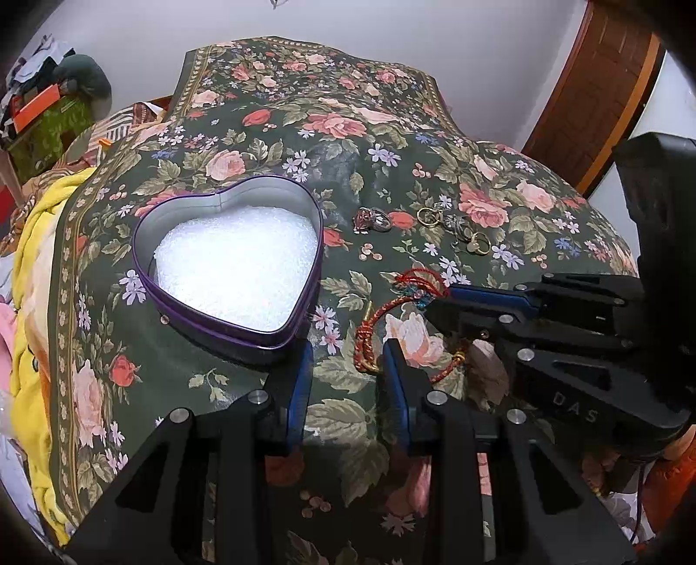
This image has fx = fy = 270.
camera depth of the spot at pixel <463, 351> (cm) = 14
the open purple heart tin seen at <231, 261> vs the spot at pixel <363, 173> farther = spot at pixel <363, 173>
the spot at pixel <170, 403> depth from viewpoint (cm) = 9
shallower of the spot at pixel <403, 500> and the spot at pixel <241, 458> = spot at pixel <241, 458>
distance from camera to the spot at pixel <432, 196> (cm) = 22
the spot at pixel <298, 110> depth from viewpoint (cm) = 23
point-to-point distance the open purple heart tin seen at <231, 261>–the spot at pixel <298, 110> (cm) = 20
